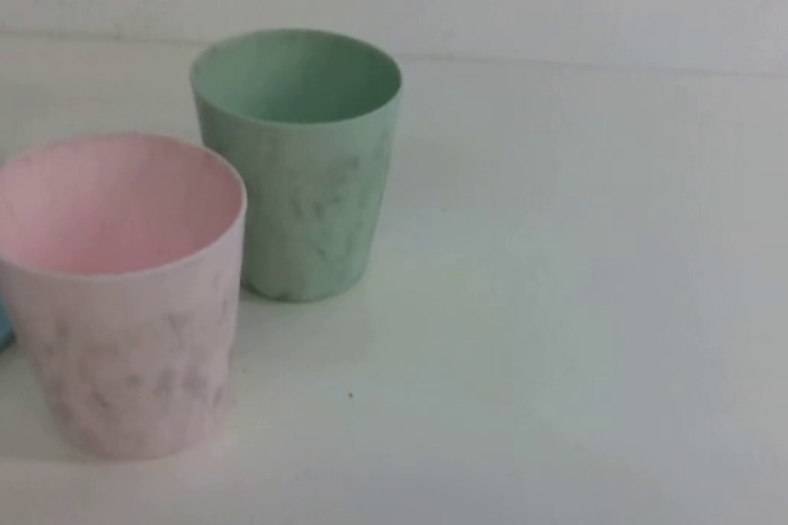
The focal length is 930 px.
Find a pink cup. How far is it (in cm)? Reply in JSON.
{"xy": [117, 286], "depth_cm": 25.0}
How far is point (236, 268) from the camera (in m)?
0.28
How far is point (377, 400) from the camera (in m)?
0.35
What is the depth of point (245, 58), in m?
0.37
